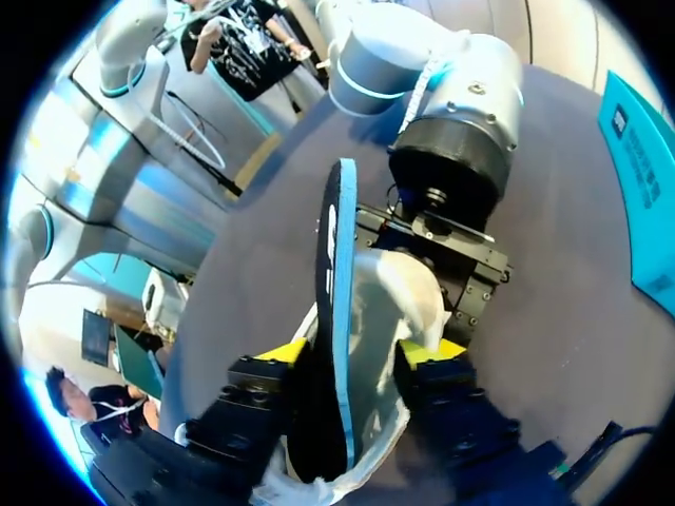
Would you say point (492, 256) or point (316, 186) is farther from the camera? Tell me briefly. Of point (492, 256) and point (316, 186), the one with the larger depth is point (316, 186).
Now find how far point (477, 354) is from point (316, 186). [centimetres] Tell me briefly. The estimated distance from point (477, 354) to point (316, 186) is 29.1 cm.
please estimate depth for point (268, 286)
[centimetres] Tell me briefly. The camera is separated from point (268, 286) by 27.3 cm.
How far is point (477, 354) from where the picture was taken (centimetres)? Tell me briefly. Along the camera's viewing axis, point (477, 354) is 16.2 cm out.
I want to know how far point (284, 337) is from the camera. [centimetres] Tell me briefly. The range from the camera to point (284, 337) is 23.9 cm.
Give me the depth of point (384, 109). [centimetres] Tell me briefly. The range from the camera to point (384, 109) is 25.5 cm.
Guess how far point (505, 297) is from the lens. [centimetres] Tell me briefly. Measured from the camera, point (505, 297) is 16.9 cm away.
